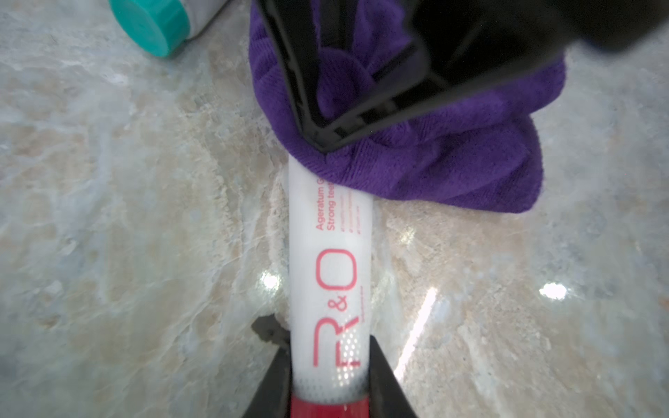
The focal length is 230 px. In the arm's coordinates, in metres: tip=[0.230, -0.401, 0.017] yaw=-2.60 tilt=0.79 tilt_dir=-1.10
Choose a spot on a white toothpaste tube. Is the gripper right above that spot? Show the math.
White toothpaste tube: pixel (331, 211)
Going straight down, the gripper lands at: (331, 342)
Offset right in the image ≈ -0.001 m
Offset up in the image ≈ 0.045 m
Image right, in the arm's axes = (cos(yaw), sin(yaw)) = (cos(-2.60), sin(-2.60)) = (-0.857, -0.516)
Image up, in the arm's axes = (-sin(yaw), cos(yaw)) = (0.516, -0.857)
Move = offset right × image right + offset up × image up = -0.001 × (-0.857, -0.516) + 0.045 × (0.516, -0.857) = (0.024, -0.038) m
New position = tip + move = (0.230, -0.401) + (0.024, -0.038) = (0.254, -0.439) m
Length of the move = √(0.024² + (-0.038)²) = 0.045 m
Lined up (within 0.02 m)? 0.045 ≥ 0.02, so no
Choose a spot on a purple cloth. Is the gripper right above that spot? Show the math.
Purple cloth: pixel (461, 157)
Going straight down, the gripper lands at: (331, 342)
Offset right in the image ≈ 0.059 m
Offset up in the image ≈ 0.073 m
Image right, in the arm's axes = (cos(yaw), sin(yaw)) = (cos(-2.60), sin(-2.60)) = (-0.857, -0.516)
Image up, in the arm's axes = (-sin(yaw), cos(yaw)) = (0.516, -0.857)
Move = offset right × image right + offset up × image up = 0.059 × (-0.857, -0.516) + 0.073 × (0.516, -0.857) = (-0.013, -0.093) m
New position = tip + move = (0.230, -0.401) + (-0.013, -0.093) = (0.217, -0.494) m
Length of the move = √((-0.013)² + (-0.093)²) = 0.094 m
Lined up (within 0.02 m)? 0.094 ≥ 0.02, so no
